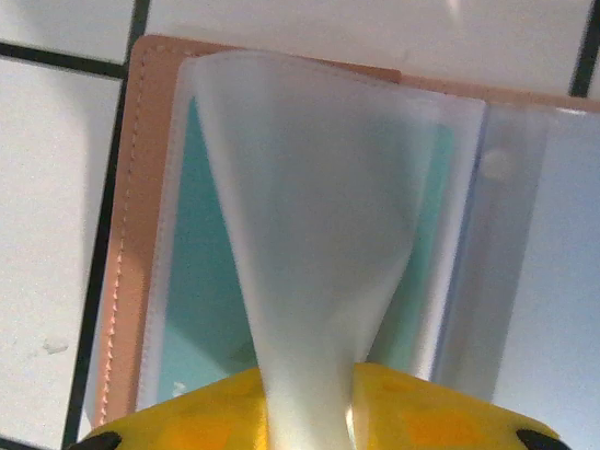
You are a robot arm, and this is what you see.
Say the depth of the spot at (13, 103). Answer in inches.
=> Looks like 4.2in.
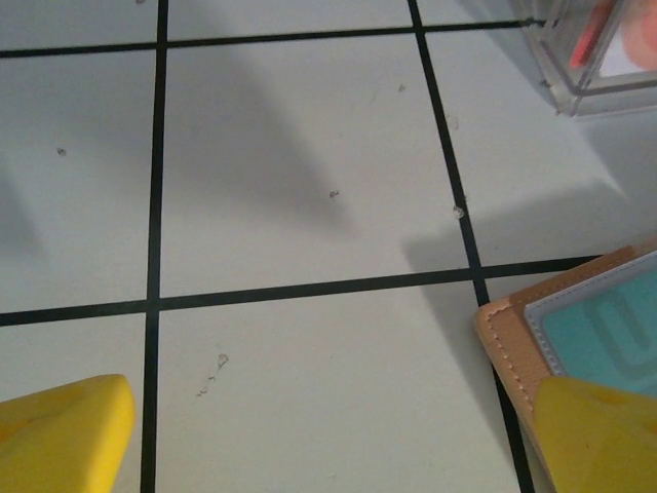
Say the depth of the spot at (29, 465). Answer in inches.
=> Looks like 2.5in.
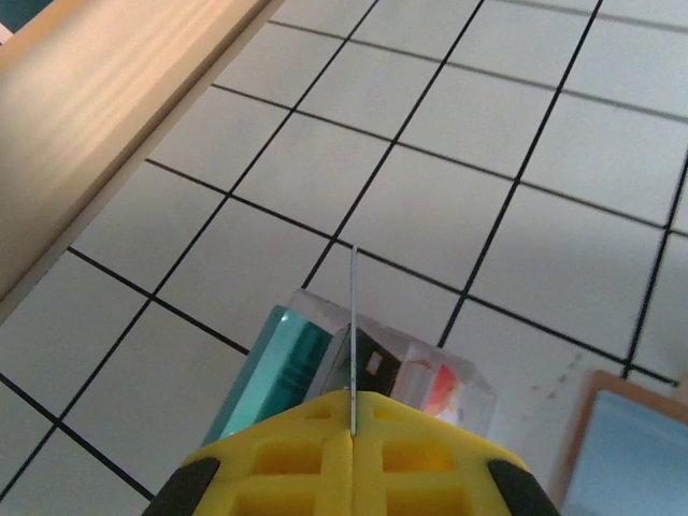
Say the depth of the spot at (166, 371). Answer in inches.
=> Looks like 11.2in.
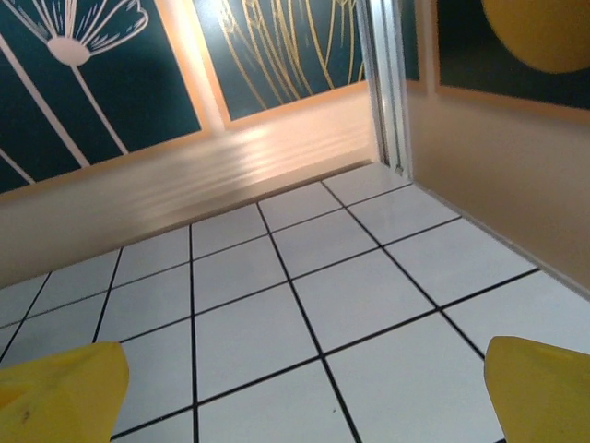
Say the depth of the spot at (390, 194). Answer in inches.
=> Looks like 18.1in.
